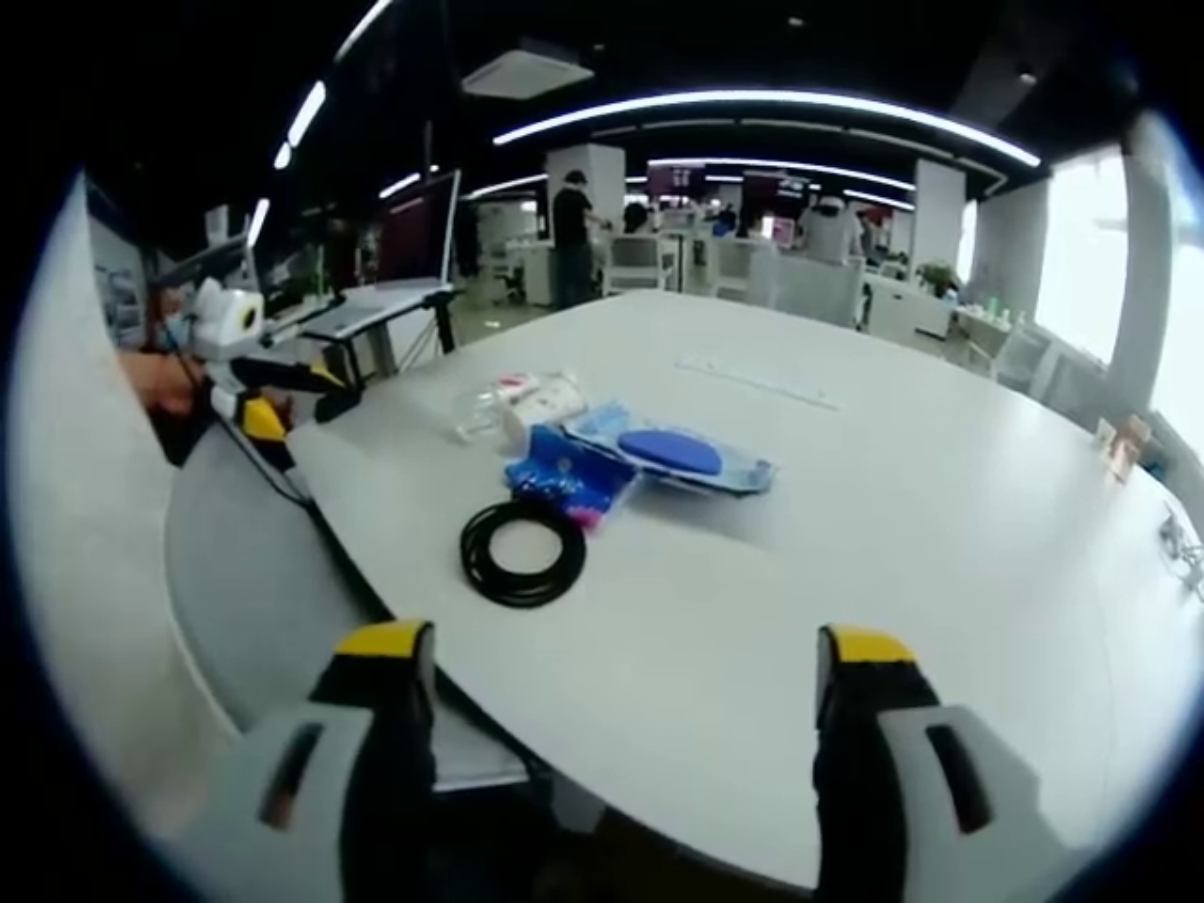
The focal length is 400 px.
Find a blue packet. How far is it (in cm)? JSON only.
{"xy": [561, 471], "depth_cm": 40.0}
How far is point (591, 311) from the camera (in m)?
1.010
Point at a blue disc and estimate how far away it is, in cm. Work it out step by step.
Location: (683, 452)
Endpoints: (623, 434), (722, 465)
Size in pixels = √((722 − 623)² + (465 − 434)²) = 104 px
True size ≈ 10.8 cm
Distance = focal length × true size / size in pixels = 400 × 10.8 / 104 = 41.5 cm
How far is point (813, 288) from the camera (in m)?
1.222
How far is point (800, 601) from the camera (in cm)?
27.1
